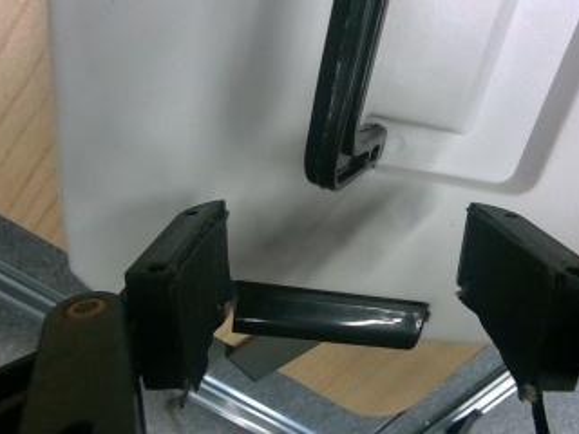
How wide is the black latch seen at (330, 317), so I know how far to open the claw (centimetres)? 1.8
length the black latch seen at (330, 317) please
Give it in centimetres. 6.5
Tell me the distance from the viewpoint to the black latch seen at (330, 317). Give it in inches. 5.3
